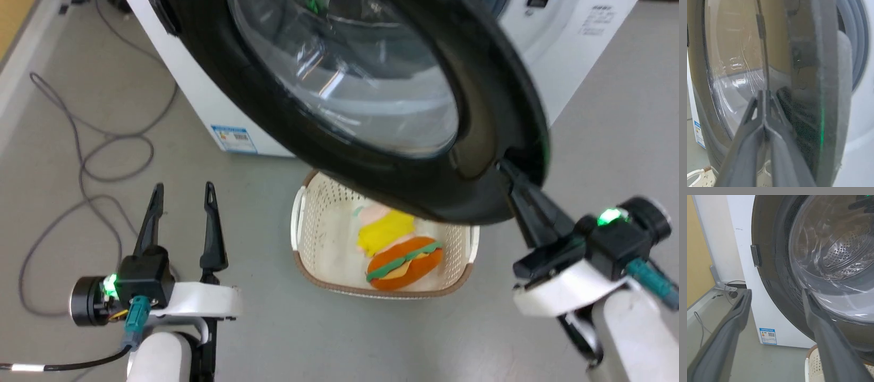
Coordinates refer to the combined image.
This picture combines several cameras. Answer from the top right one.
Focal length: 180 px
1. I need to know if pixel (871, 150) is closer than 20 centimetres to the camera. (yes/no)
no
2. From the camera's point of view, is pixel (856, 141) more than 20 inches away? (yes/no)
no
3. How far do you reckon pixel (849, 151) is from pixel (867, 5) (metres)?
0.249 metres
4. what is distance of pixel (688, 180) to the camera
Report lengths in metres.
0.437 metres
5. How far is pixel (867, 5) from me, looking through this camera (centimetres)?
26.8 centimetres
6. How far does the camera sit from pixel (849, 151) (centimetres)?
35.7 centimetres
